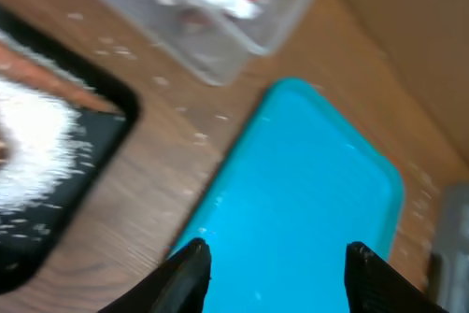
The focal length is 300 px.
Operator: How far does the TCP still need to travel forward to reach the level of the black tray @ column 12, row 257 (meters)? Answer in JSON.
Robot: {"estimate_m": 0.11}
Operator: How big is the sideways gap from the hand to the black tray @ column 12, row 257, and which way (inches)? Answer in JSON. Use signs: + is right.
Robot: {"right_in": -8}
